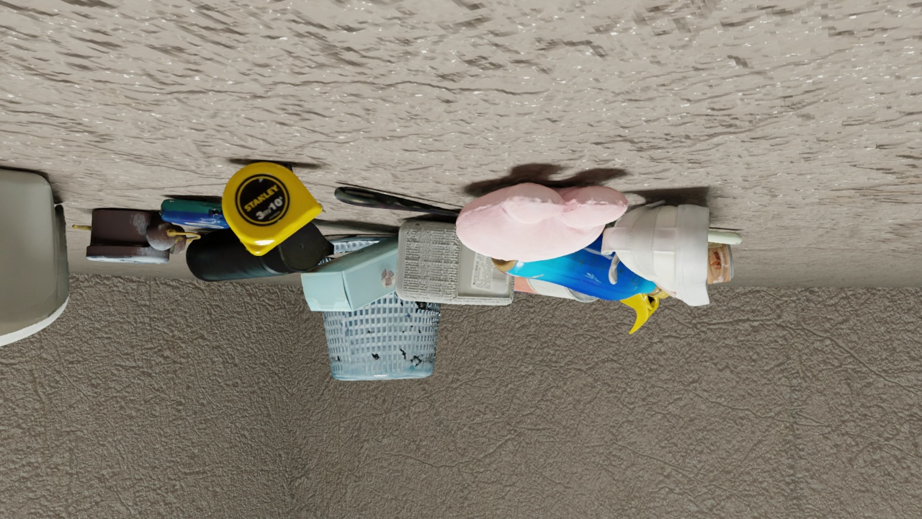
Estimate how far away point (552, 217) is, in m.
0.49
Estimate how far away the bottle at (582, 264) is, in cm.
67.5
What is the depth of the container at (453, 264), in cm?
70.3
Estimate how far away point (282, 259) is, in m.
0.79
